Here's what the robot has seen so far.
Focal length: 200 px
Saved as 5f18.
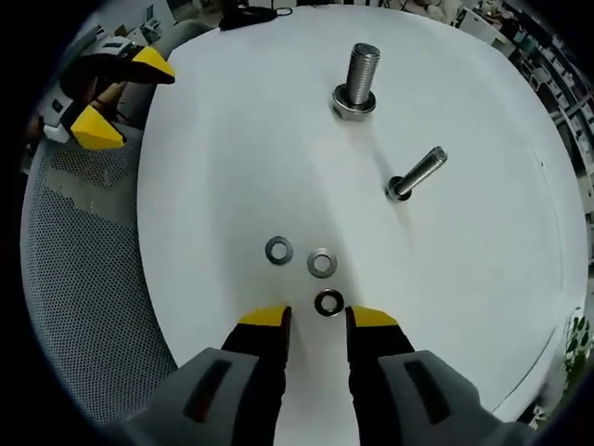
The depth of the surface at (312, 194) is 137mm.
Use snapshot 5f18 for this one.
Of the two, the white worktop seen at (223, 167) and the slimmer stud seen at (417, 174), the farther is the white worktop.
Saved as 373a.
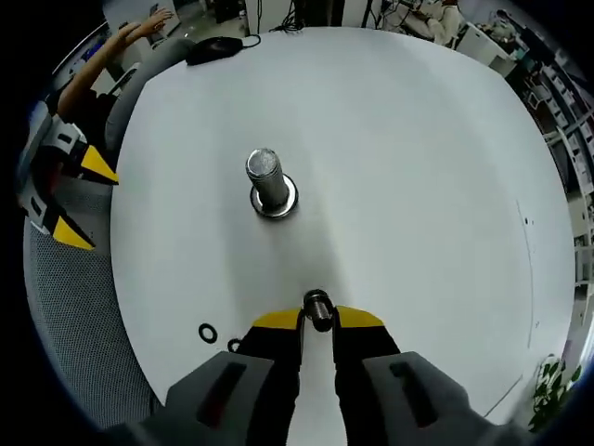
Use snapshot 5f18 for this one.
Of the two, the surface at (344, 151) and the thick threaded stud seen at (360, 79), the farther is the surface at (344, 151).
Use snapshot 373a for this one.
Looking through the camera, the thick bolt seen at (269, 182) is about 103mm away.
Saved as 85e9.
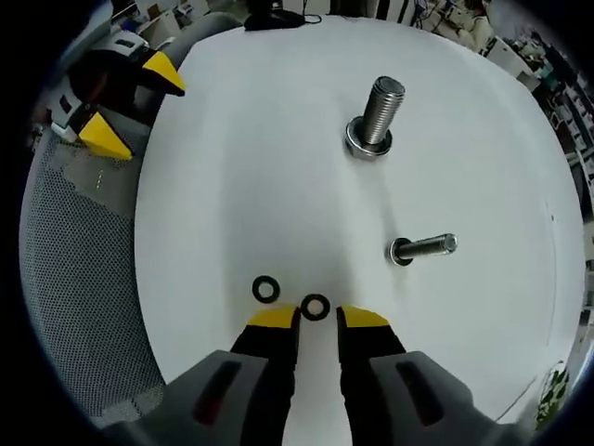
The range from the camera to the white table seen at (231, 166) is 147mm.
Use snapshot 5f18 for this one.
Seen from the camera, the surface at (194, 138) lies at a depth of 151mm.
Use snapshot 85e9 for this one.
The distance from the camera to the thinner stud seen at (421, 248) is 95mm.
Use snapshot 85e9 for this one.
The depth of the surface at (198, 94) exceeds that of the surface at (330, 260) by 42mm.
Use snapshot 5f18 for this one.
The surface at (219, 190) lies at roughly 140mm from the camera.
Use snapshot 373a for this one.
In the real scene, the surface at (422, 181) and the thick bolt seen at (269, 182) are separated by 152mm, point to point.
